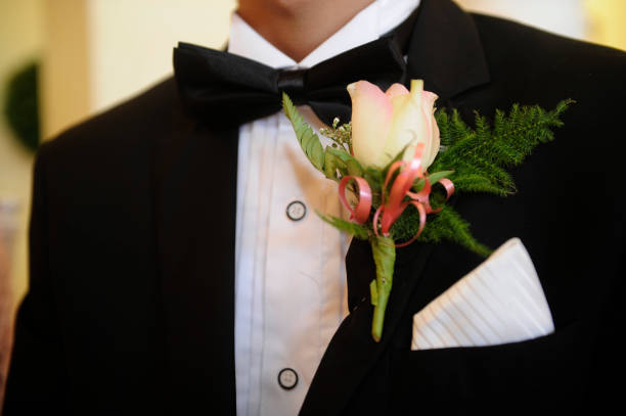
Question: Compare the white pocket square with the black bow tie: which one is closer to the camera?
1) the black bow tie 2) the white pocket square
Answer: 2

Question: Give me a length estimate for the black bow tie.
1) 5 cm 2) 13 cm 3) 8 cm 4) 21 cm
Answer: 2

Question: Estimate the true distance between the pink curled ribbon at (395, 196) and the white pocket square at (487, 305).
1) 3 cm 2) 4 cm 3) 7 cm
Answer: 3

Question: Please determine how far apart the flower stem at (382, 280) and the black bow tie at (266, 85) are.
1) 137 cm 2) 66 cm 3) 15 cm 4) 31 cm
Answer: 3

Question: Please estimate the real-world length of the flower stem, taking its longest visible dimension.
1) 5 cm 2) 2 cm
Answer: 1

